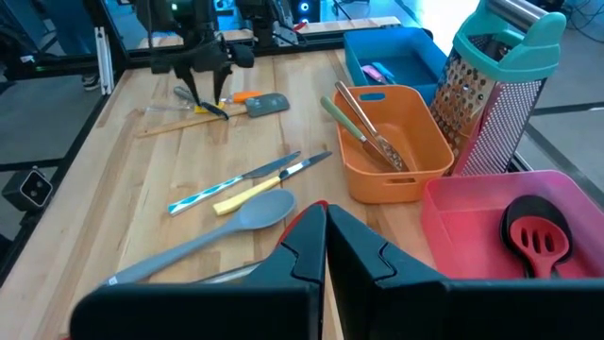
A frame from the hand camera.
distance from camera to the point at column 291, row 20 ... 834 millimetres
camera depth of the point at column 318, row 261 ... 67 millimetres
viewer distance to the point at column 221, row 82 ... 587 millimetres
